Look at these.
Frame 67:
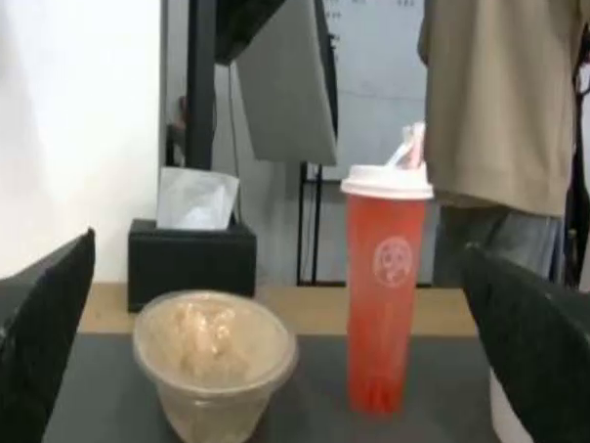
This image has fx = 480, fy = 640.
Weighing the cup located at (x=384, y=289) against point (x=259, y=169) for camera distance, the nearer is the cup located at (x=384, y=289).
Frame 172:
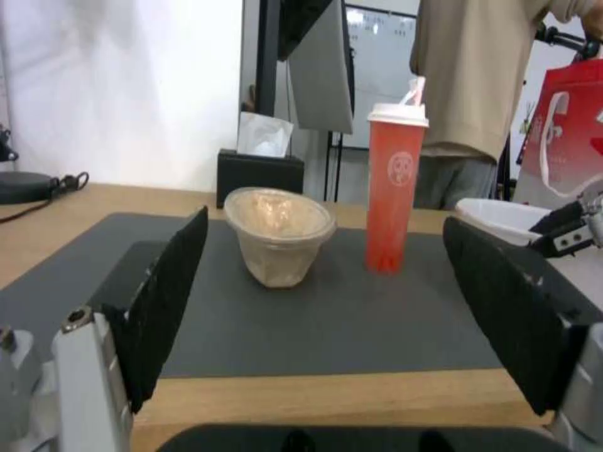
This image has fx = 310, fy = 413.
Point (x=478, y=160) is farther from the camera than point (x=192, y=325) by 87.0 centimeters.
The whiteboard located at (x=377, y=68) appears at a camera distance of 276.2 centimeters.
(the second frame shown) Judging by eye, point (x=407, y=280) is 45.8 centimeters from the camera.
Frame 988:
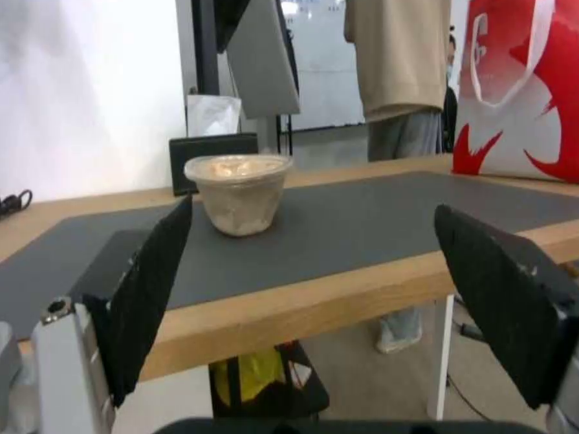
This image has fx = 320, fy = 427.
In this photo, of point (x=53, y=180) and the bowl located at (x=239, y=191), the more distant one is point (x=53, y=180).
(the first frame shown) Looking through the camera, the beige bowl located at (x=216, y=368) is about 48.2 centimeters away.
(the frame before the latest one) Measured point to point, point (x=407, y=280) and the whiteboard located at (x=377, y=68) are 262.5 centimeters apart.
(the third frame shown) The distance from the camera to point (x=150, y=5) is 76.7 centimeters.
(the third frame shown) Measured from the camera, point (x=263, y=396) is 120.5 centimeters away.
